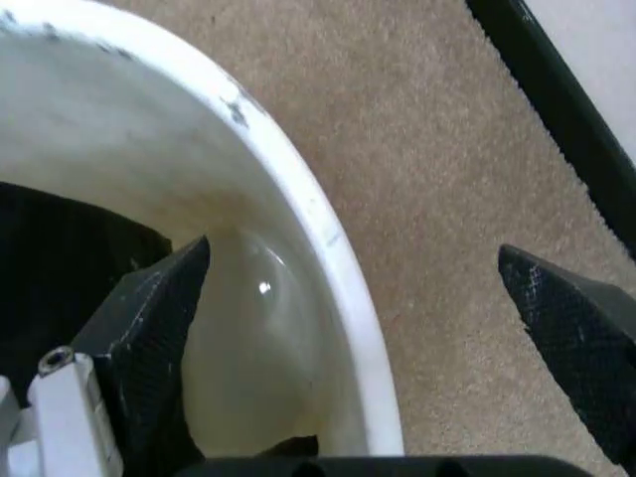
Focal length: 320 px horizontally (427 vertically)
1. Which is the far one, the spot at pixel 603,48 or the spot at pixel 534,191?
spot at pixel 534,191
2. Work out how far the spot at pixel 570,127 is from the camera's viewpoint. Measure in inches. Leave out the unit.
13.5
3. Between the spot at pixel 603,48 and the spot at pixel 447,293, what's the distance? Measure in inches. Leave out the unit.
8.6
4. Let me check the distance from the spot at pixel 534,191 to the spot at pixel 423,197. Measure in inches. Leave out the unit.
4.9
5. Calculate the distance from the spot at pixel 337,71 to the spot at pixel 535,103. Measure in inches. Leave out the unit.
9.0
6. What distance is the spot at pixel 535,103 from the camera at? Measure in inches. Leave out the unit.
14.4
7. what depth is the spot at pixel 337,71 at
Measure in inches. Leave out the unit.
15.2
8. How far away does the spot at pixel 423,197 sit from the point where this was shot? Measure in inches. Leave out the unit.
14.7
